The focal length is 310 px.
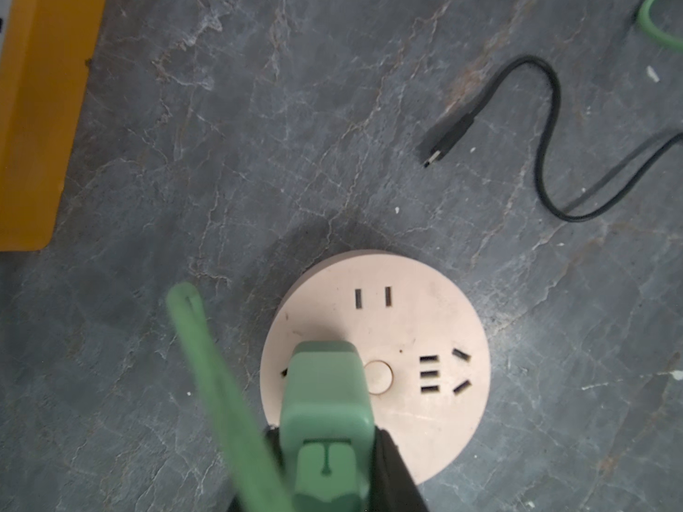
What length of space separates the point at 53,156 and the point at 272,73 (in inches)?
4.09

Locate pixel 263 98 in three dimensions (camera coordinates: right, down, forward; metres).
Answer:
(-0.038, -0.070, 0.149)

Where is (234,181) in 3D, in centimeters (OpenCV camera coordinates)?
(-5.3, -3.4, 15.0)

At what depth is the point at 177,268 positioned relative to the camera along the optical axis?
15.0cm

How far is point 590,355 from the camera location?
174mm

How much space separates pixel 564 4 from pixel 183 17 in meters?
0.182

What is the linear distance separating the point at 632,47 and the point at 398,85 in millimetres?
119

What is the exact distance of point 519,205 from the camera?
165 millimetres

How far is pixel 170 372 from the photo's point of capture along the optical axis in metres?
0.152

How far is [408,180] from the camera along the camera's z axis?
158 mm

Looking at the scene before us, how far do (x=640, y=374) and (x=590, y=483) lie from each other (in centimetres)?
6.4

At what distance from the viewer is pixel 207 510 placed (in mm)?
158

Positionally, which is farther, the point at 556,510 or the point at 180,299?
the point at 556,510

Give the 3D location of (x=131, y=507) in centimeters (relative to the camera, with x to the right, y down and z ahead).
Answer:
(-11.1, 12.4, 15.4)

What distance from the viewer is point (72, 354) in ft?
0.483

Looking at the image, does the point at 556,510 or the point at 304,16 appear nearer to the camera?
the point at 304,16

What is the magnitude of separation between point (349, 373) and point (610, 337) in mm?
165

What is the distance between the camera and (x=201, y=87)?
0.146 meters

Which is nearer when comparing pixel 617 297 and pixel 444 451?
pixel 444 451

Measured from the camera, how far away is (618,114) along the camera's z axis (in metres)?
0.167
